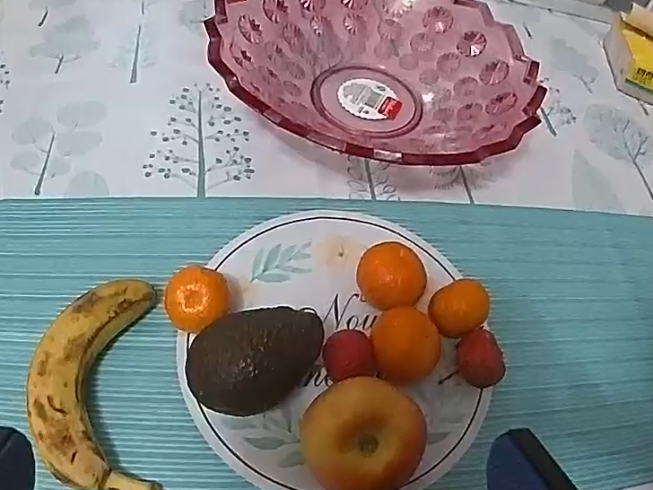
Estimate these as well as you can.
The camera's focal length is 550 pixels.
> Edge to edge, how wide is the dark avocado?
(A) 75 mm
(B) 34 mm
(A) 75 mm
